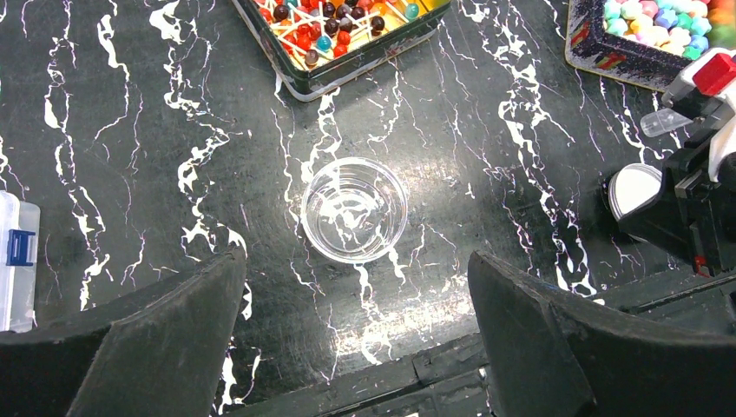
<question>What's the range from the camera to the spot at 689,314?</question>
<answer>39.3 cm.</answer>
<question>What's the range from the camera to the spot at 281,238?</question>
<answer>33.7 cm.</answer>
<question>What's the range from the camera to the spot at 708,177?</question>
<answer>25.2 cm.</answer>
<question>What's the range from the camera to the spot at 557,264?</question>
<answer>37.5 cm.</answer>
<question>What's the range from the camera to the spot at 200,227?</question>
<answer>32.7 cm.</answer>
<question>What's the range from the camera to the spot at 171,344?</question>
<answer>9.2 cm.</answer>
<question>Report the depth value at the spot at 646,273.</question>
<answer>38.9 cm.</answer>
